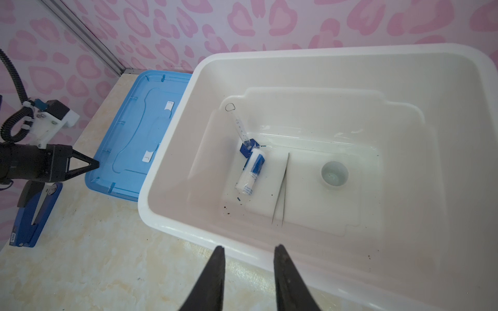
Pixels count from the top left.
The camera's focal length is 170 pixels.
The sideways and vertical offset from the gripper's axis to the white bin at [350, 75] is 5.3 in right and 2.9 in up.
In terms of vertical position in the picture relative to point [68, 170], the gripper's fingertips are further down.
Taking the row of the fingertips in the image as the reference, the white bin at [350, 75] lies above it.
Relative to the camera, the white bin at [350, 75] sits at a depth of 8.7 in.
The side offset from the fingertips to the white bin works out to 5.3 in right.
